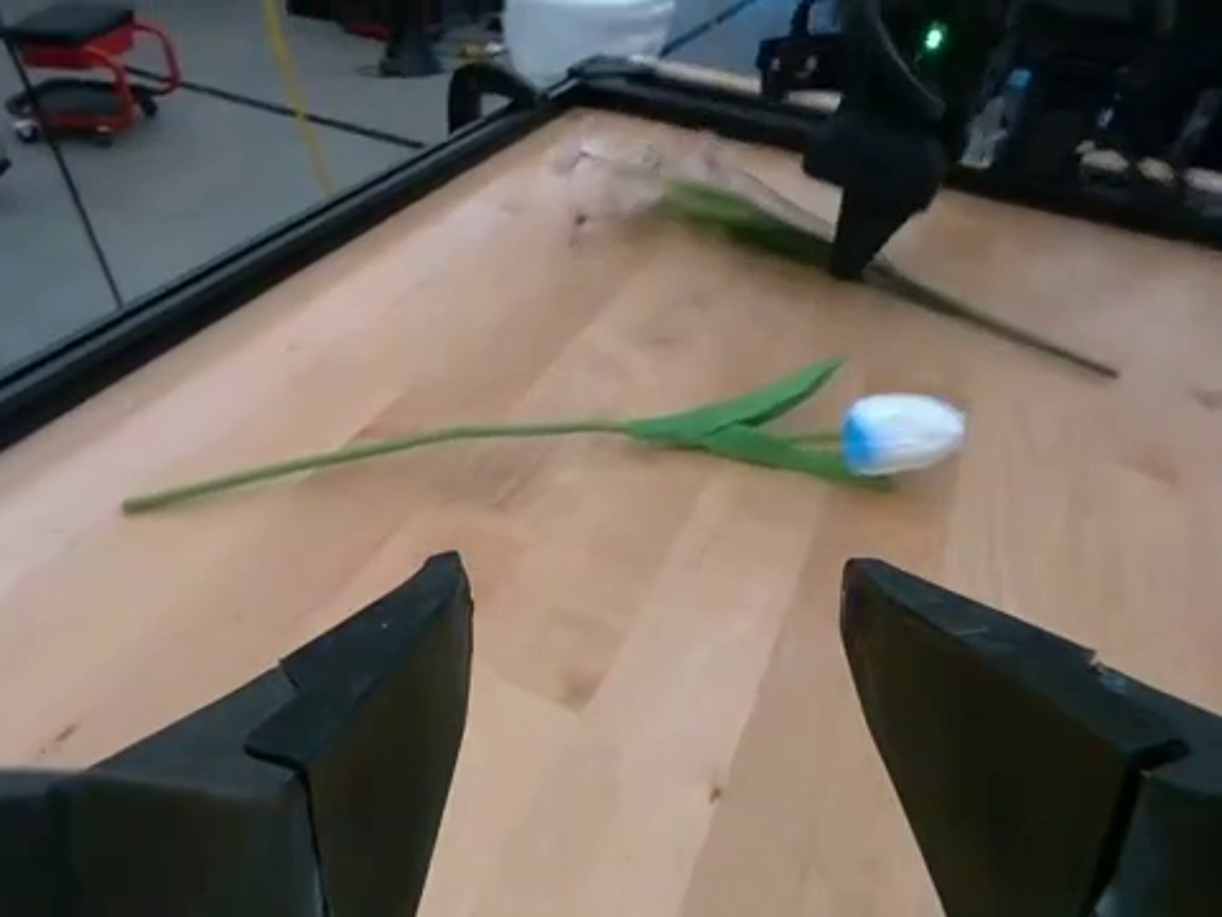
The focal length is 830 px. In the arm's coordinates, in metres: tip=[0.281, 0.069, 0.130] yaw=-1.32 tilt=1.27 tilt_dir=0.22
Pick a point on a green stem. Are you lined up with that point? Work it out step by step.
Green stem: at (500, 431)
Where the gripper would land if lowered vertically: below the image
Error right in the image ≈ -0.035 m
Error up in the image ≈ 0.218 m
Image right, in the arm's axes = (cos(yaw), sin(yaw)) = (cos(-1.32), sin(-1.32)) = (0.248, -0.969)
Image up, in the arm's axes = (-sin(yaw), cos(yaw)) = (0.969, 0.248)
Move = error right × image right + error up × image up = -0.035 × (0.248, -0.969) + 0.218 × (0.969, 0.248) = (0.203, 0.088) m
Target = tip + move = (0.281, 0.069) + (0.203, 0.088) = (0.484, 0.157) m
Distance to move = √(0.203² + 0.088²) = 0.221 m
Lined up (within 0.02 m)? 0.221 ≥ 0.02, so no
